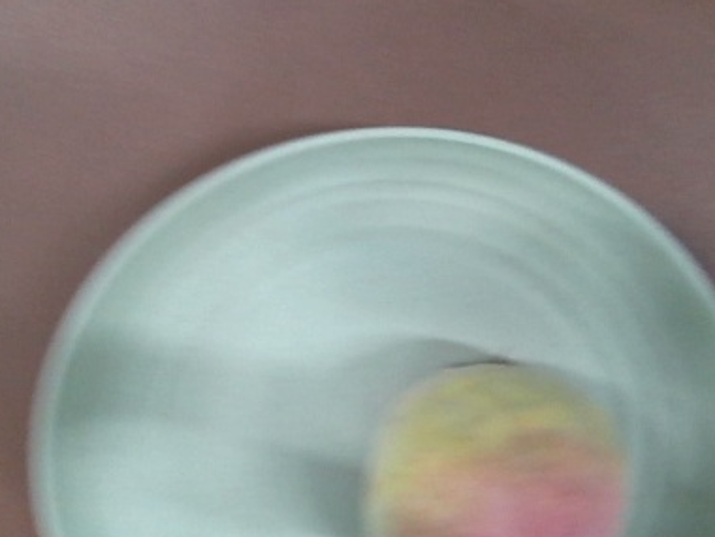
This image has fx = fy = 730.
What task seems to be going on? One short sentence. A round yellow and pink object seems to be getting placed on or picked up from a dish.
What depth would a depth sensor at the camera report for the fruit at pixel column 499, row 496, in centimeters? around 21.2 cm
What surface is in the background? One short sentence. It is a plain brownish surface.
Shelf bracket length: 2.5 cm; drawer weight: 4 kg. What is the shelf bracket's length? 2.5 cm
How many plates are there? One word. One
